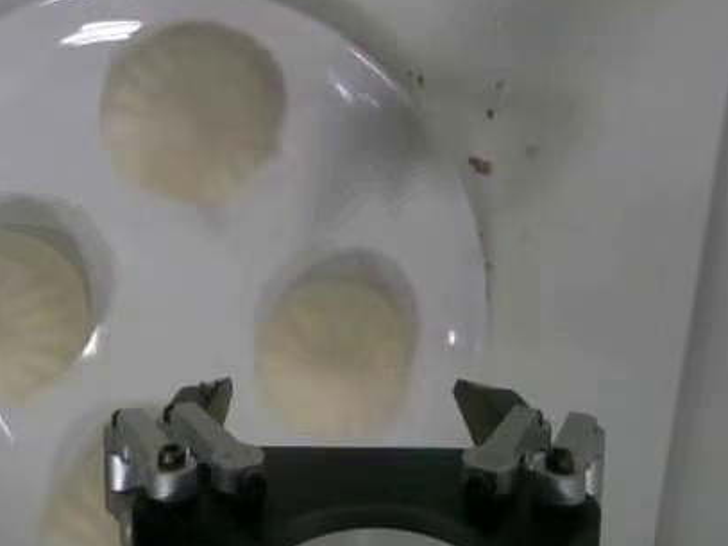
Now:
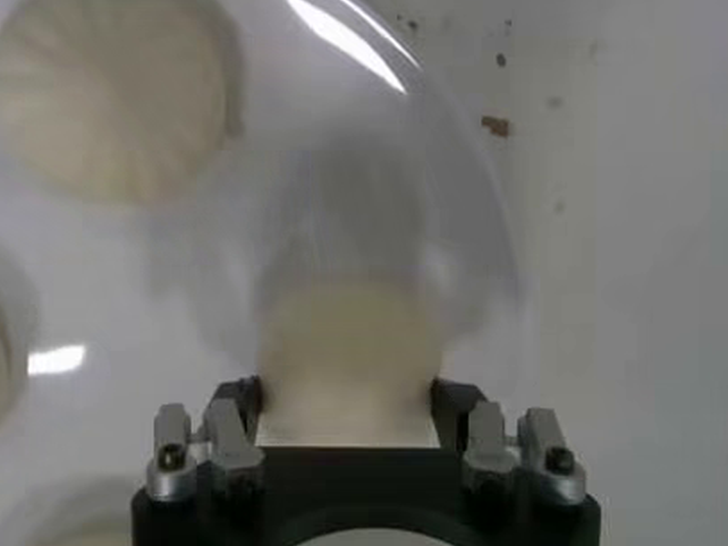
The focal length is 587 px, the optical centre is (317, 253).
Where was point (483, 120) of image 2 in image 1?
[470, 160]
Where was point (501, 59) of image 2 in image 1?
[490, 113]
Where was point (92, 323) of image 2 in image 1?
[152, 286]
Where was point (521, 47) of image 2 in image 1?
[508, 104]
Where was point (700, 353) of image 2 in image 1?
[635, 366]
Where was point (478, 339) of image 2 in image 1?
[447, 332]
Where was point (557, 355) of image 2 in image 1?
[513, 353]
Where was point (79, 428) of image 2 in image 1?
[134, 364]
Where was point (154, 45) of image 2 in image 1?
[220, 83]
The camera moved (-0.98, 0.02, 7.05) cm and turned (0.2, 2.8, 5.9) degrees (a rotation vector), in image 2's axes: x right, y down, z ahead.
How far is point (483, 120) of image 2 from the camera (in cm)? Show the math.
Same point in image 1: (470, 160)
Lens distortion: small
Without the rotation = (470, 160) rotated by (-0.2, -2.8, -5.9) degrees = (430, 150)
Shift in x = 430 - 483 = -53 px
Pixels from centre = 430 - 317 = 113 px
Depth = (focal length × move right - pixels from centre × move ahead) / shift = (587 × (-0.98) - 113 × 7.05) / (-53) = (-575.26 - 796.65) / (-53) = -1371.91 / (-53) = 25.9 cm
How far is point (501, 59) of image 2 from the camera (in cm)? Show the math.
Same point in image 1: (490, 113)
Lens distortion: small
Without the rotation = (490, 113) rotated by (-0.2, -2.8, -5.9) degrees = (444, 102)
Shift in x = 444 - 501 = -57 px
Pixels from centre = 444 - 317 = 127 px
Depth = (focal length × move right - pixels from centre × move ahead) / shift = (587 × (-0.98) - 127 × 7.05) / (-57) = (-575.26 - 895.35) / (-57) = -1470.61 / (-57) = 25.8 cm
